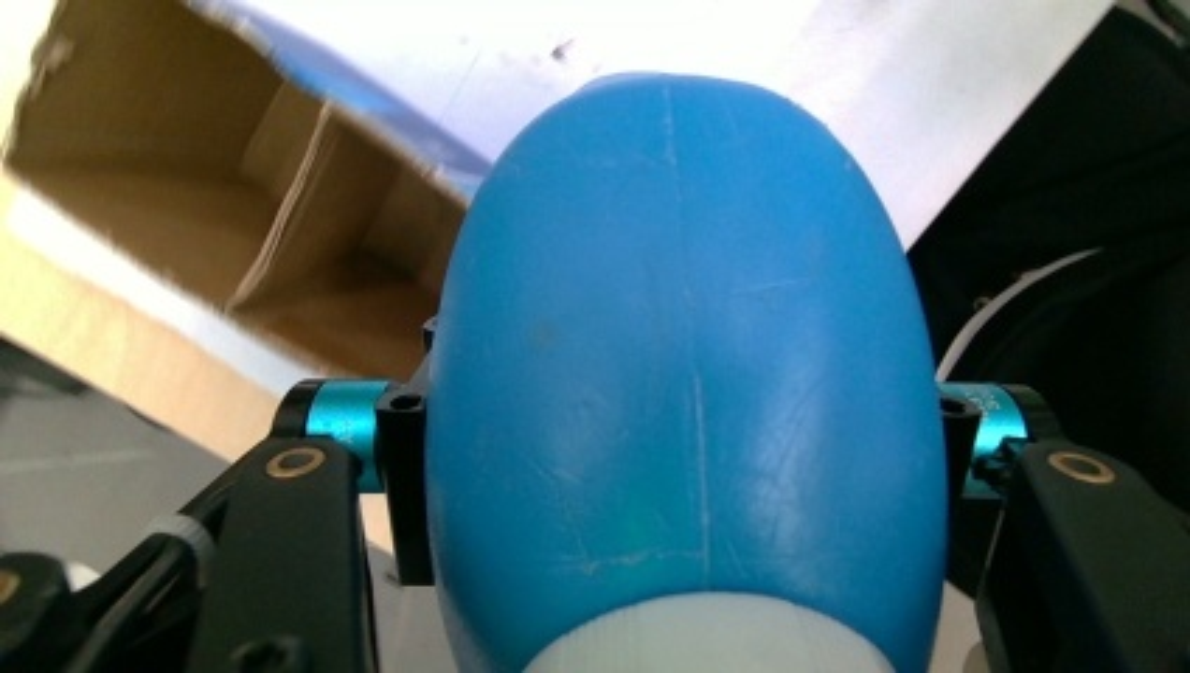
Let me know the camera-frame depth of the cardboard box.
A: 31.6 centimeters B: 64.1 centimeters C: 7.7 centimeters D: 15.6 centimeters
A

